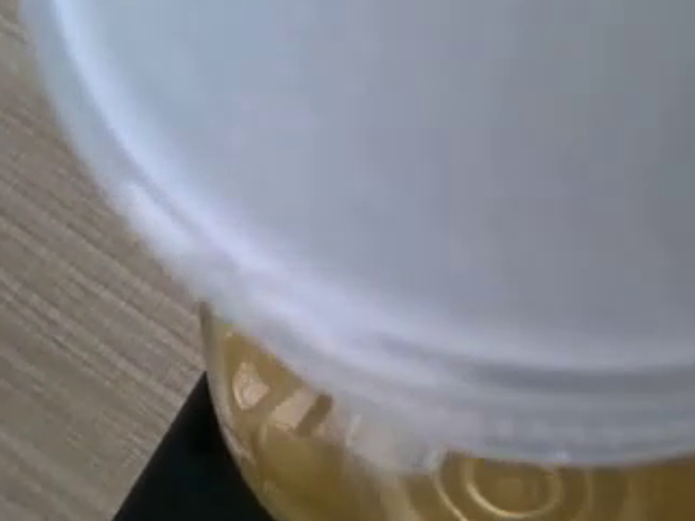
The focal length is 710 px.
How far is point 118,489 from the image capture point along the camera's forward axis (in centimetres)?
20.4

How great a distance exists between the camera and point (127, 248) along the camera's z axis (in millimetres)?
224

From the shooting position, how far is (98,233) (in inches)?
8.93

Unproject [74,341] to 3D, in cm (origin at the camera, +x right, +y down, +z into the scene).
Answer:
(-7.7, 2.4, 21.9)

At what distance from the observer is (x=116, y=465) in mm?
206

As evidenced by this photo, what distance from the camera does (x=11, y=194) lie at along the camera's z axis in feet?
0.778

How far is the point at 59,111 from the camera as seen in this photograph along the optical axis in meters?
0.236

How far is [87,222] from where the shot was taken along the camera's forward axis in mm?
229

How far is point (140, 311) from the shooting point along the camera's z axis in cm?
21.7

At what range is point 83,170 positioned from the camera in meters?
0.232

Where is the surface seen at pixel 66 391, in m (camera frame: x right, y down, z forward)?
(-0.079, 0.037, 0.215)
